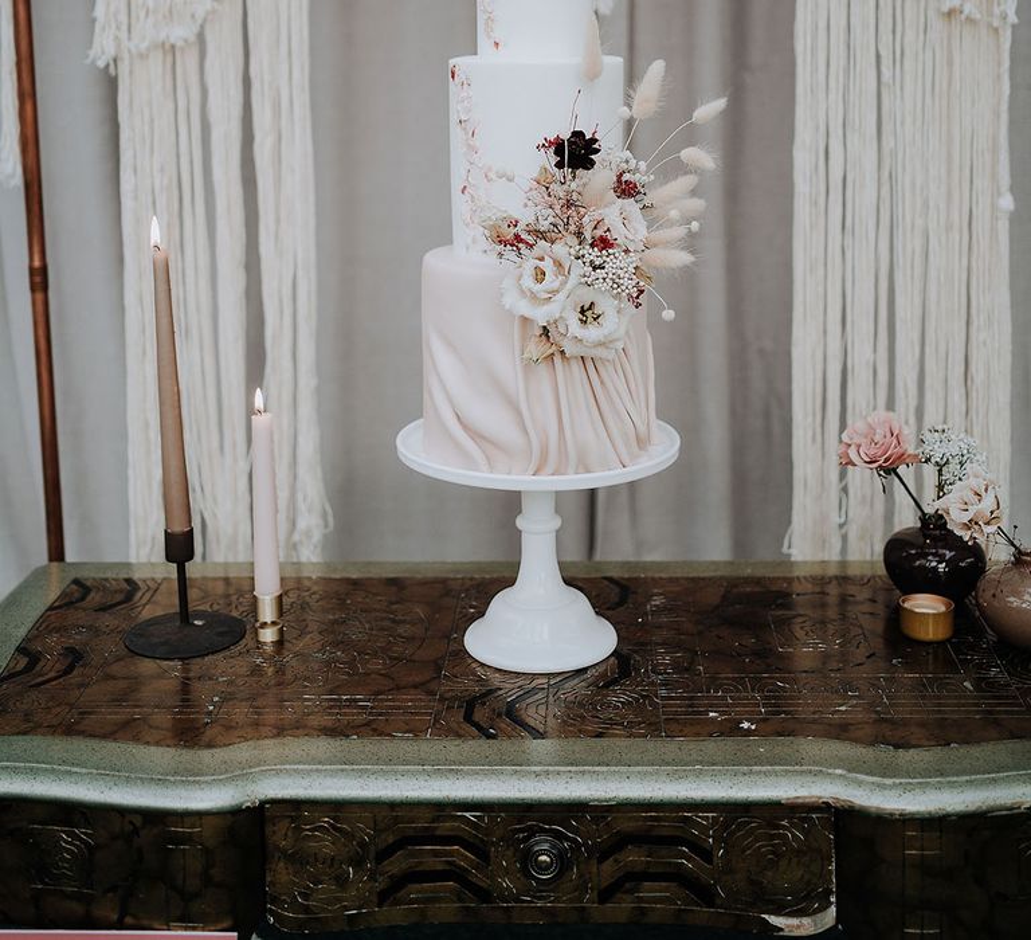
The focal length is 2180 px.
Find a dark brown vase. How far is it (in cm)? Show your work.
Location: (933, 560)
Edge pixels: (885, 548), (983, 572)
Size in pixels = √((983 − 885)² + (572 − 548)²) = 101 px
Physical size ≈ 10.3 cm
Distance from the camera = focal length × physical size ÷ size in pixels = 2180 × 10.3 ÷ 101 = 222.3 cm
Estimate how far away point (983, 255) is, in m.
2.565
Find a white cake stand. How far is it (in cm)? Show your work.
Location: (540, 584)
Edge pixels: (534, 477), (543, 670)
Size in pixels = √((543 − 534)² + (670 − 477)²) = 193 px
Physical size ≈ 19.2 cm
Distance from the camera = focal length × physical size ÷ size in pixels = 2180 × 19.2 ÷ 193 = 216.9 cm
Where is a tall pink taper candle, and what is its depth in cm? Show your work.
Location: (169, 396)
Edge pixels: (156, 216), (177, 531)
Size in pixels = √((177 − 156)² + (531 − 216)²) = 316 px
Physical size ≈ 30.7 cm
Distance from the camera = focal length × physical size ÷ size in pixels = 2180 × 30.7 ÷ 316 = 211.8 cm
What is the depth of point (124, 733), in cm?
201.2
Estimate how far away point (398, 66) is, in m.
2.569
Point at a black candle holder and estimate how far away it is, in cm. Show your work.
Location: (184, 621)
Edge pixels: (183, 658), (187, 529)
Size in pixels = √((187 − 183)² + (658 − 529)²) = 129 px
Physical size ≈ 13.1 cm
Distance from the camera = focal length × physical size ÷ size in pixels = 2180 × 13.1 ÷ 129 = 221.4 cm
